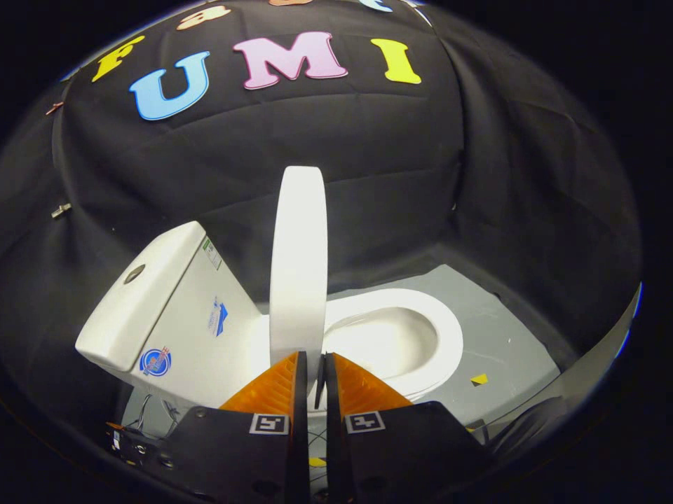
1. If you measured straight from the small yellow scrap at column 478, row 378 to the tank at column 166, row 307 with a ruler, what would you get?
around 105 centimetres
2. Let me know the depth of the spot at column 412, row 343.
around 57 centimetres
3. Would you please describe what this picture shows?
A gripper with orange and black fingers is in front of a white toilet with its tank, set against black fabric decorated with colourful letters.
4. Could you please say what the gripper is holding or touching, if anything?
The gripper appears to be at the edge of the upright white lid or seat of the toilet, though it isn't clear whether it is gripping it.
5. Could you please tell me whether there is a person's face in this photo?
No, there isn't.
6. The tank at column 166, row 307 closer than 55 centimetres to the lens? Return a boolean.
true
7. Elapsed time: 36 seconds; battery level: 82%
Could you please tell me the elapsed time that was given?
36 seconds
